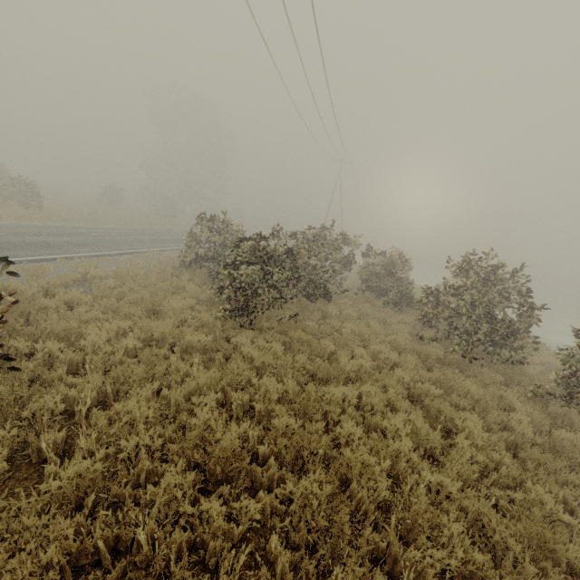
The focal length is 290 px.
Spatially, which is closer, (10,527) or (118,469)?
(10,527)

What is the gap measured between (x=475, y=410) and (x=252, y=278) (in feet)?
21.1

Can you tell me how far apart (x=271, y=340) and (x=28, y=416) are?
5210mm

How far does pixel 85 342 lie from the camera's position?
18.7 feet

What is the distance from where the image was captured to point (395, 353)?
8.12 metres

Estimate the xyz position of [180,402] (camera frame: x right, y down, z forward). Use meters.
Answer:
(-1.89, 1.95, 5.02)

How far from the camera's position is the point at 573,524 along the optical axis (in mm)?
3998

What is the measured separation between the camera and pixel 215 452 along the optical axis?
3.79 meters

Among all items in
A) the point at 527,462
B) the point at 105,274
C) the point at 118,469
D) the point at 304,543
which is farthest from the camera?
the point at 105,274

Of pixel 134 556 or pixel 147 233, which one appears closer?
pixel 134 556

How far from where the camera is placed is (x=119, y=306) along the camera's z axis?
7918 mm

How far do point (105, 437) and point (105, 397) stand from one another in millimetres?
1365

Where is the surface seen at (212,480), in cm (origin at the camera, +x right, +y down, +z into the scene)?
(-106, 261, 396)

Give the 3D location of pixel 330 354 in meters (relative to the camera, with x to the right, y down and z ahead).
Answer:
(1.19, 1.90, 8.52)

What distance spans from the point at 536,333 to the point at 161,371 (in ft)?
74.0

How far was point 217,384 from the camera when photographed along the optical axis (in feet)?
18.8

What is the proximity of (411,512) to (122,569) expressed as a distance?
10.6 ft

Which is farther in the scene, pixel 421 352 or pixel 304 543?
pixel 421 352

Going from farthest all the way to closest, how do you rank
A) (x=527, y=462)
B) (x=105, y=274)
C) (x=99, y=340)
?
(x=105, y=274)
(x=99, y=340)
(x=527, y=462)

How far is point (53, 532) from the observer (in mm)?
2801

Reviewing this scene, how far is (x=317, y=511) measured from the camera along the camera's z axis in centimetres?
343

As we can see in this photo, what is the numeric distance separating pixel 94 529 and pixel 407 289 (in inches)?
531
